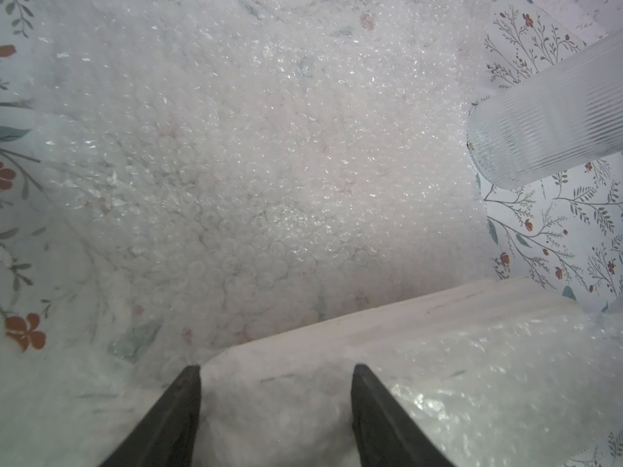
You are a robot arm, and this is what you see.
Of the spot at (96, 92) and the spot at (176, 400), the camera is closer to the spot at (176, 400).
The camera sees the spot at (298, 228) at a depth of 172 mm.
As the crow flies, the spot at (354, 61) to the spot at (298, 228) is 138 mm.
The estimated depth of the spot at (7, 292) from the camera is 109 mm.
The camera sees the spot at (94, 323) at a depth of 121 mm.
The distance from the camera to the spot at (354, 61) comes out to 211 mm.
